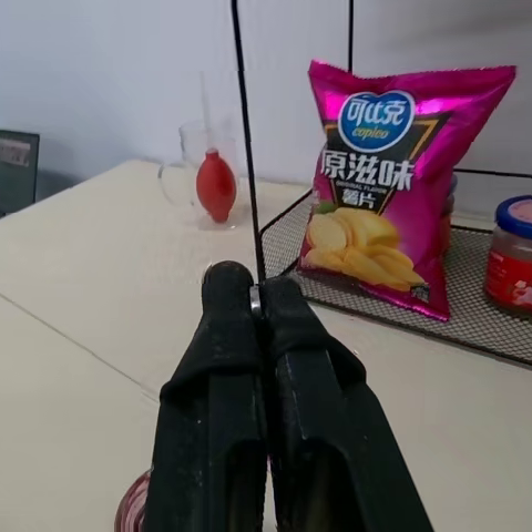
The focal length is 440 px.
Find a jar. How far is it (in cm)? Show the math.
Location: (525, 282)
Endpoints: (525, 196), (525, 315)
Span in pixels = 315 - 196 = 119 px
Real span ≈ 8.9 cm
Distance = focal length × real span / span in pixels = 440 × 8.9 / 119 = 32.9 cm
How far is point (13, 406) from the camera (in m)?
0.334
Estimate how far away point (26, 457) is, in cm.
29.3
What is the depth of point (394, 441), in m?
0.060
